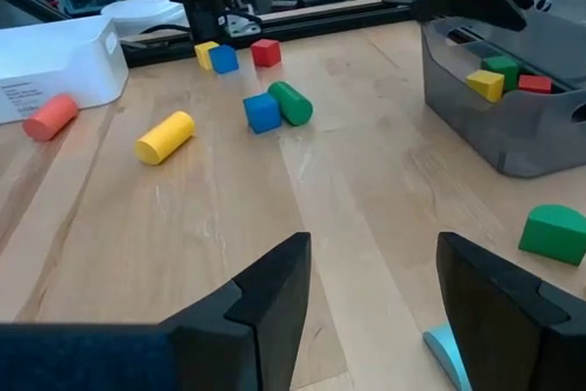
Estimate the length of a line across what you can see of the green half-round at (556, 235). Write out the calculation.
Actual size: about 3.6 cm
Endpoints: (550, 258), (565, 207)
Size in the image = sqrt((565 - 550)^2 + (258 - 207)^2) = 53 px
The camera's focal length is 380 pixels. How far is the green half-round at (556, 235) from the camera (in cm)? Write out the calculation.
Distance = focal length * actual size / size in the image = 380 * 3.6 / 53 = 25.8 cm
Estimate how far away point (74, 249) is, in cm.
29.7
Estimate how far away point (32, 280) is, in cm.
27.5
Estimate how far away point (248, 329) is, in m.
0.057
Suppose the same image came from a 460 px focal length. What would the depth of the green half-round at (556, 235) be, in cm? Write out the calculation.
Distance = focal length * actual size / size in the image = 460 * 3.6 / 53 = 31.2 cm
